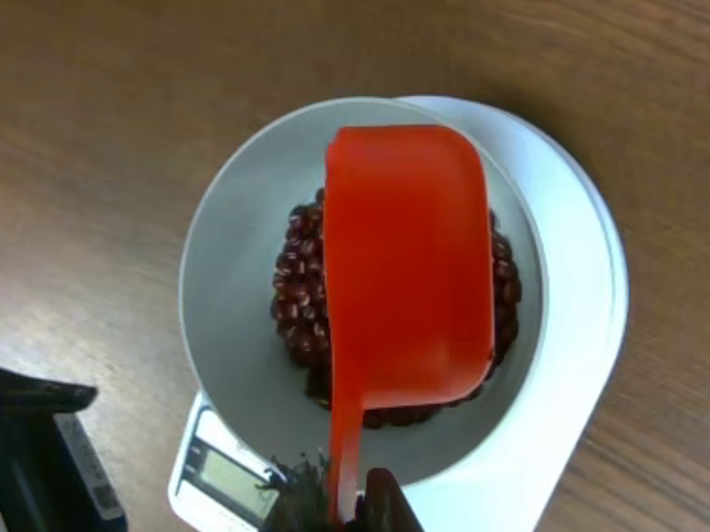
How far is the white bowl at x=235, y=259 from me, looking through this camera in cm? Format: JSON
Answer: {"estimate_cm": 22.5}
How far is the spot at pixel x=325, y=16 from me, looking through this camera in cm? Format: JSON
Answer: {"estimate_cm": 28.7}
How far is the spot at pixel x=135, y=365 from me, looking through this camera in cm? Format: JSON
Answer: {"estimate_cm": 32.2}
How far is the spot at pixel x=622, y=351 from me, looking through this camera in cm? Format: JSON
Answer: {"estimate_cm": 23.5}
